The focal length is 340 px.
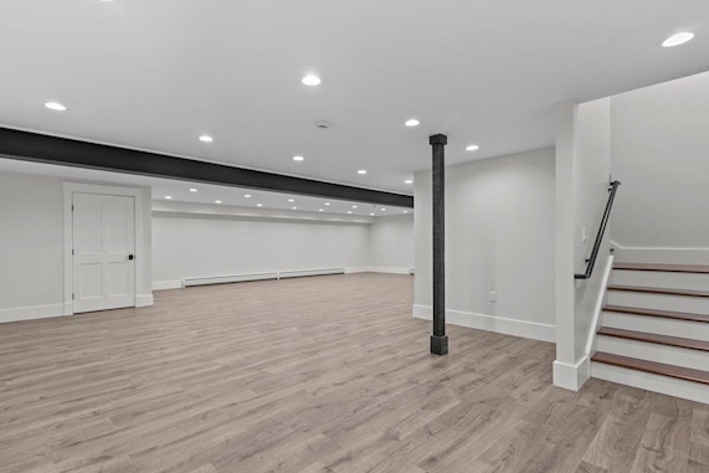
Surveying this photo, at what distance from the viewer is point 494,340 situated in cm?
466

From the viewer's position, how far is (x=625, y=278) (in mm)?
4218

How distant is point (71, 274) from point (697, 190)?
9573mm

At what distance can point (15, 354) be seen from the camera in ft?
12.6

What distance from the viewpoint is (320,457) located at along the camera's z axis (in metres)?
2.03

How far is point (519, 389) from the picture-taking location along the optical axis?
122 inches

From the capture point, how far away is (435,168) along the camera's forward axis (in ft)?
13.9

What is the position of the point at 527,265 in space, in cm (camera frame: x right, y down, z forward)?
(236, 40, 486)

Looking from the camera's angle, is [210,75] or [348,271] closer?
[210,75]

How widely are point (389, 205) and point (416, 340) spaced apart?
16.7 ft

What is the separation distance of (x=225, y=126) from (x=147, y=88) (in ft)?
3.18

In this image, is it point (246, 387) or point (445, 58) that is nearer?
point (445, 58)

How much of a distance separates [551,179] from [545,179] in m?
0.08

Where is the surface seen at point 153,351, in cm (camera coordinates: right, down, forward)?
(-244, 140, 400)

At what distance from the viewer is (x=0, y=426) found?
2307 millimetres

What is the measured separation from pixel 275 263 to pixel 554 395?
10408mm

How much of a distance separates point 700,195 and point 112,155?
7330mm

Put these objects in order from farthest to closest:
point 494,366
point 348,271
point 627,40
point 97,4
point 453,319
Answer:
point 348,271, point 453,319, point 494,366, point 627,40, point 97,4

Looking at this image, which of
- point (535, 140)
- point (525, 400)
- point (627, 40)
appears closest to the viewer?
point (627, 40)

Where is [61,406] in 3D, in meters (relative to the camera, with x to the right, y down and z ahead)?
(-2.36, 1.37, 2.61)

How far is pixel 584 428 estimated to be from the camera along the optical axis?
2.44m

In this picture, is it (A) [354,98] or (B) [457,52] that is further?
(A) [354,98]

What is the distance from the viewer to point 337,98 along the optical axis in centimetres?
309
